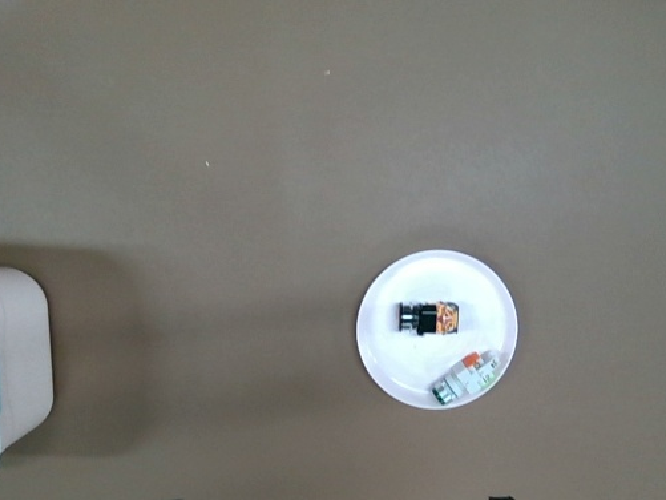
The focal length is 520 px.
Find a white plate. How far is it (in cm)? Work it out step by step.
Pixel: (403, 362)
Edge pixels: (356, 329), (517, 329)
Size in pixels = 517 − 356 = 161 px
True size ≈ 18.6 cm
Depth = focal length × true size ÷ size in pixels = 520 × 18.6 ÷ 161 = 60.1 cm
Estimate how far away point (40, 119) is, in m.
0.579
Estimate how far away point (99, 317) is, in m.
0.614
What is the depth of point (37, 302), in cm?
58.6
